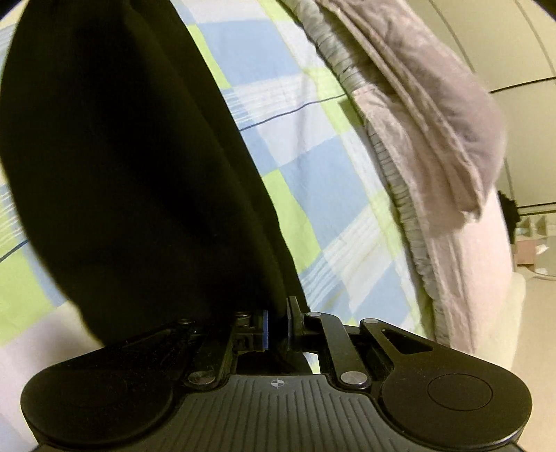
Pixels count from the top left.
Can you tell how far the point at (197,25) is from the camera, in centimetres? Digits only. 30.2
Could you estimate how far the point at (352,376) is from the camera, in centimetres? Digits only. 5.6
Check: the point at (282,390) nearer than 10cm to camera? Yep
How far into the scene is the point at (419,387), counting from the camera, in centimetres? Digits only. 4.7
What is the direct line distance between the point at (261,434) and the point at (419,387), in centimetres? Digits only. 3.9
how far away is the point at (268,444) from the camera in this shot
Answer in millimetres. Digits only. 37
